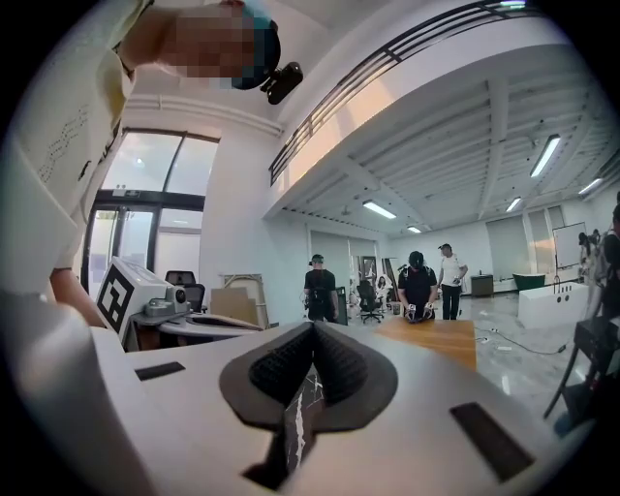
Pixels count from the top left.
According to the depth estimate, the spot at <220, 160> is 2.77 metres from the camera.
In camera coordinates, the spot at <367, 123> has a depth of 1.06 metres.
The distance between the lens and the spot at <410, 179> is 2.27 metres.
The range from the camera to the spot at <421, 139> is 1.36 metres.
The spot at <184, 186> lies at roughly 2.55 metres from the camera.
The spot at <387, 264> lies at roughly 5.79 metres from the camera.
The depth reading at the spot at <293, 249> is 3.58 metres.
